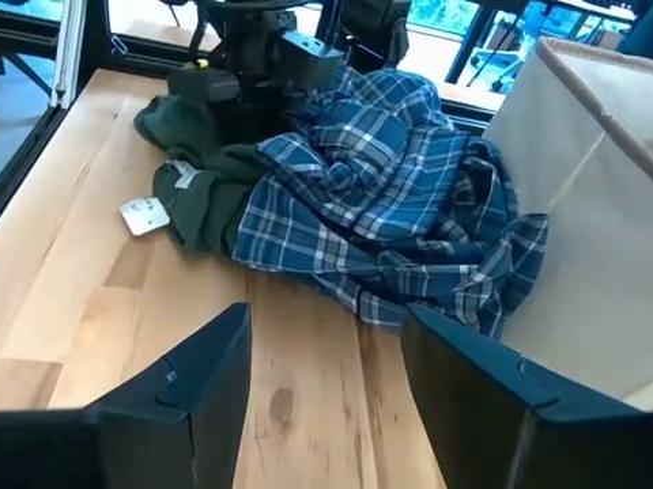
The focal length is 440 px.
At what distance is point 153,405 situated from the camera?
57 millimetres

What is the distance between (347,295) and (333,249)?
0.04 meters

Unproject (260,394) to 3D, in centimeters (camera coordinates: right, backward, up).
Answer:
(-4.9, -32.3, -11.2)

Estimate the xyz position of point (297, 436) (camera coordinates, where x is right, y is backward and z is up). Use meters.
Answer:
(-0.021, -0.309, -0.136)

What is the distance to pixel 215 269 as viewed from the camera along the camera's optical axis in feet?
1.29

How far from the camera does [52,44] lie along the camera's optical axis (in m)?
0.57

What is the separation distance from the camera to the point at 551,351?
332mm

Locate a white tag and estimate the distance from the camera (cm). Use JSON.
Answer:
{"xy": [143, 213], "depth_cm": 41.0}

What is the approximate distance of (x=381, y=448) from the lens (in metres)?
0.32

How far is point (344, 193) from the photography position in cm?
35.2

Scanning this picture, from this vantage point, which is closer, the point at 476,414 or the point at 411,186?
the point at 476,414

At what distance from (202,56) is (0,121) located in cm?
169.5

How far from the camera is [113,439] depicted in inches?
1.44

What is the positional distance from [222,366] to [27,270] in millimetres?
352

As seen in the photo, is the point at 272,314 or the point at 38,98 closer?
the point at 272,314

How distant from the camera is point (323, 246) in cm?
34.5

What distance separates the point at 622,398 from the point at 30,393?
0.37 m

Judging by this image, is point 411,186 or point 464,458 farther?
point 411,186
